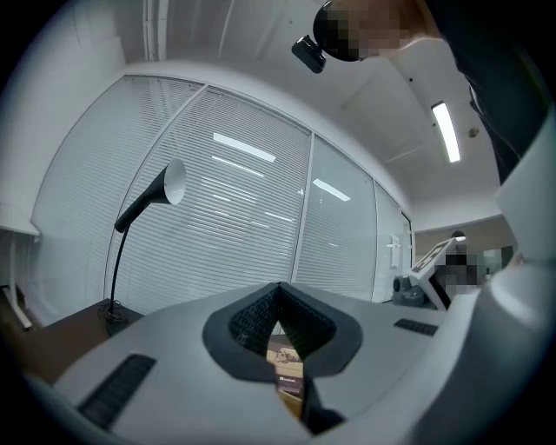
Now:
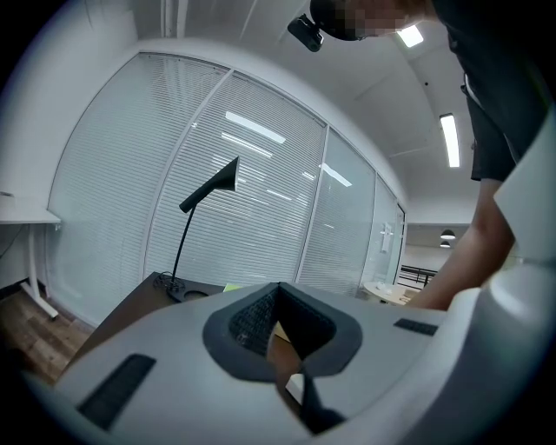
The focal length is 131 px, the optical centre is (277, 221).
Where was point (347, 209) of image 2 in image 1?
[346, 223]
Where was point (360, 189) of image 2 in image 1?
[360, 200]
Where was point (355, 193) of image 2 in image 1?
[355, 206]
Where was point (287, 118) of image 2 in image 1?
[265, 127]
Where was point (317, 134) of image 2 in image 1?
[301, 142]
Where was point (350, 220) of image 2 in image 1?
[351, 236]
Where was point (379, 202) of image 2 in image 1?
[382, 213]
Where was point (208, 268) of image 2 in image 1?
[169, 303]
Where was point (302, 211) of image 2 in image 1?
[290, 227]
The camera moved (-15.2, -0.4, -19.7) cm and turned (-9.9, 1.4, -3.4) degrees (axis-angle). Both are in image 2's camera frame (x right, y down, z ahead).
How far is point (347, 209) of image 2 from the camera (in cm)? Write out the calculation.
Match in image 1: (346, 223)
Lens distortion: small
Without the rotation = (346, 223) rotated by (9.9, -1.4, 3.4) degrees = (343, 204)
Parallax in y = 204 - 209 = -5 px, too small to triangulate
Depth by eye: about 127.7 cm
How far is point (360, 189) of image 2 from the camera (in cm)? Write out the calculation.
Match in image 1: (360, 200)
Lens distortion: too large to triangulate
Depth by eye: about 140.5 cm
